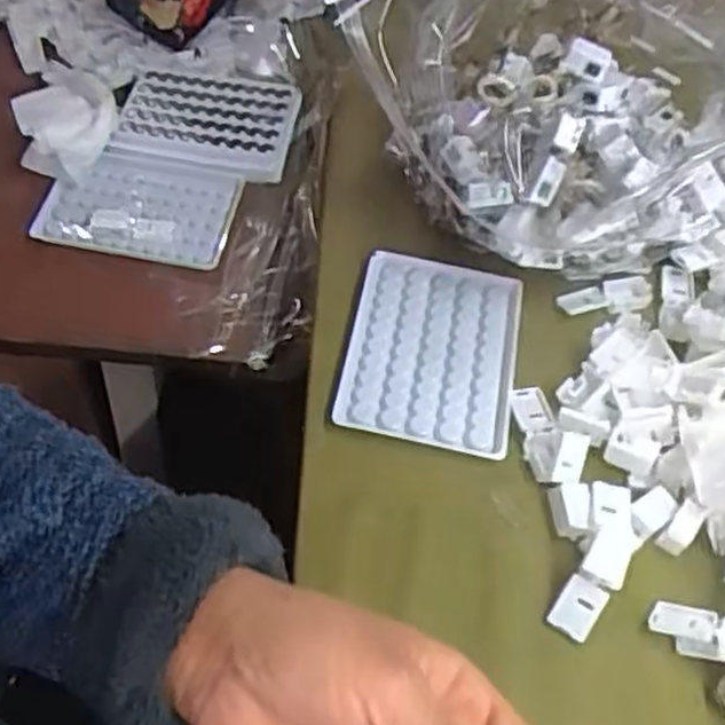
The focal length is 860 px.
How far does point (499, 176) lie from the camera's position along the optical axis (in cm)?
47.1

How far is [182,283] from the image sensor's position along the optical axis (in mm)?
564

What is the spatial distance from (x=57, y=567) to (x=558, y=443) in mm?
259

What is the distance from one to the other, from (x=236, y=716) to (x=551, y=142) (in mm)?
325

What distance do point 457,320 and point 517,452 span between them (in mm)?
90

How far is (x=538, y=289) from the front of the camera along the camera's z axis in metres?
0.528

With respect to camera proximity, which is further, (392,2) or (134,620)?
(392,2)

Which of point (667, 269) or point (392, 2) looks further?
point (667, 269)

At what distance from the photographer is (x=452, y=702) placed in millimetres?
293

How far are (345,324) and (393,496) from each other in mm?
112

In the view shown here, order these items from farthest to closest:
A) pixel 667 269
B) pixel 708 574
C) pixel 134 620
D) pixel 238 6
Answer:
pixel 238 6
pixel 667 269
pixel 708 574
pixel 134 620

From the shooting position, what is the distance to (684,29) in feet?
1.620

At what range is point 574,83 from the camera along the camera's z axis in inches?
19.72

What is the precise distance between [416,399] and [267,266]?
16.2 cm

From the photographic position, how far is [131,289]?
0.559m

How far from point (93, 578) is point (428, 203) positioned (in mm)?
314

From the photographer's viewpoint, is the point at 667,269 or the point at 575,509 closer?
the point at 575,509

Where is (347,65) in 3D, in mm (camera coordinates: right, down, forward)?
(-11, -221, 638)

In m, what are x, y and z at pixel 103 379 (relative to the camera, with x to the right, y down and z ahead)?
(-0.201, 0.013, 0.655)

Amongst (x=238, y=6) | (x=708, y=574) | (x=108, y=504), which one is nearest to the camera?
(x=108, y=504)

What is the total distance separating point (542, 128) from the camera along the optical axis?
1.571 feet

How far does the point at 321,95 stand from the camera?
663 millimetres

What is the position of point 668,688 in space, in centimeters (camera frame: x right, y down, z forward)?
(13.9, 14.9, 39.7)
